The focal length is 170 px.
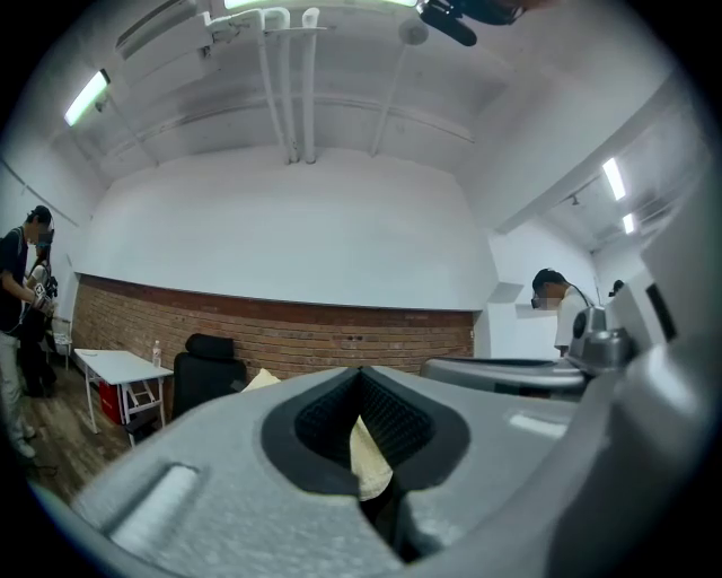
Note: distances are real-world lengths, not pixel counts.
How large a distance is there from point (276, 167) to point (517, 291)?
257.8 cm

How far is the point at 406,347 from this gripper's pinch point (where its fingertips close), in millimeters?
1278

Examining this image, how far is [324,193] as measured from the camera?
1349 mm

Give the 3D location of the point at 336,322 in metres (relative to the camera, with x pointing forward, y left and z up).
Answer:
(1.230, 0.186, -0.260)

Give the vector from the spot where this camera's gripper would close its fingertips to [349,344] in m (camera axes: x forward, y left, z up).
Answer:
(1.094, 0.101, -0.370)

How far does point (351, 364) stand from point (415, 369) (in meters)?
0.512

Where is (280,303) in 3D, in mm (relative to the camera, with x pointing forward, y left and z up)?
(1192, 606, -120)

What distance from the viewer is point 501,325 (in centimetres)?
126.9

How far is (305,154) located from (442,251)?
1.582 meters

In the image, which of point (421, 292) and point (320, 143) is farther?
point (320, 143)

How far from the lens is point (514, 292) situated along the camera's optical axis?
4.187ft

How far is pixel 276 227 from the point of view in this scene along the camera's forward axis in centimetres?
120.2

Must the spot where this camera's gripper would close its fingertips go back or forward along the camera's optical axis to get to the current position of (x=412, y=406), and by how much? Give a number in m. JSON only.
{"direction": "back", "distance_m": 0.043}

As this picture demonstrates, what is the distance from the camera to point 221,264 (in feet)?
3.477

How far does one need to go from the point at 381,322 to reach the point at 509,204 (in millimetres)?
1528

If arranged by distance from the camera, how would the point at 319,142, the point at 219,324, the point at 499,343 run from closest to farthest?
1. the point at 219,324
2. the point at 499,343
3. the point at 319,142

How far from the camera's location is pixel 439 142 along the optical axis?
141.5 centimetres

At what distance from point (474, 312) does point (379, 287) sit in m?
0.944

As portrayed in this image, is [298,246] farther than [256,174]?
No

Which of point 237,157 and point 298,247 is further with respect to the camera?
point 237,157

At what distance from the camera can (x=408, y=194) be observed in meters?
1.511

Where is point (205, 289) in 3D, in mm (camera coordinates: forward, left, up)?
(997, 1150, -19)

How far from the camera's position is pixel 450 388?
0.241 feet

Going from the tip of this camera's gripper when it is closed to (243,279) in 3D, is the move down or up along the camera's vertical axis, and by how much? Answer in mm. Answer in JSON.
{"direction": "up", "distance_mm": 108}

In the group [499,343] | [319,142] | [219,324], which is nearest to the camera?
[219,324]

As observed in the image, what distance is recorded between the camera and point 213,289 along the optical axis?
39.73 inches

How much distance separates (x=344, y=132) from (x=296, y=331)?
1930mm
